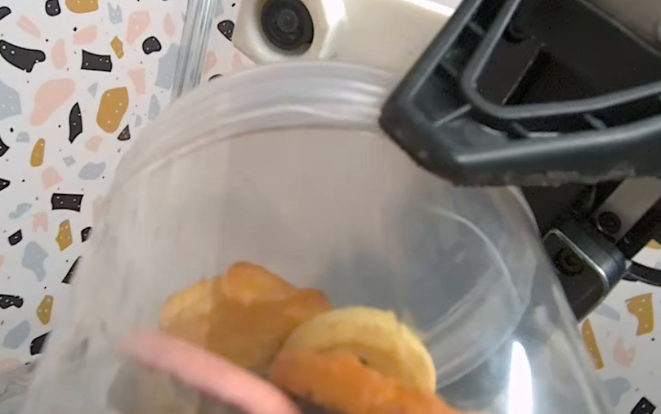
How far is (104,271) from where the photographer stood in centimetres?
7.9

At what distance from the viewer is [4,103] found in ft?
2.06

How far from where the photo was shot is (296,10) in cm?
16.8

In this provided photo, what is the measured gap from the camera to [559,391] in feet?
0.22

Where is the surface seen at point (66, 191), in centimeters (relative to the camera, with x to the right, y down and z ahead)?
(-35.6, -2.1, 73.6)

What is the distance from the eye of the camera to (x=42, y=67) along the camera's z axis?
653 mm

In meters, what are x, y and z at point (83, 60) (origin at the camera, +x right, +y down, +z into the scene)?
(-0.322, -0.179, 0.698)

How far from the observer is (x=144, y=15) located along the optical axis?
762 mm

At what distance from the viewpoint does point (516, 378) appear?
0.07m

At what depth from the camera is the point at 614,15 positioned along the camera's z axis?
0.11 metres

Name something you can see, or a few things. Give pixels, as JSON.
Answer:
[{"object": "cookies", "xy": [397, 413]}]
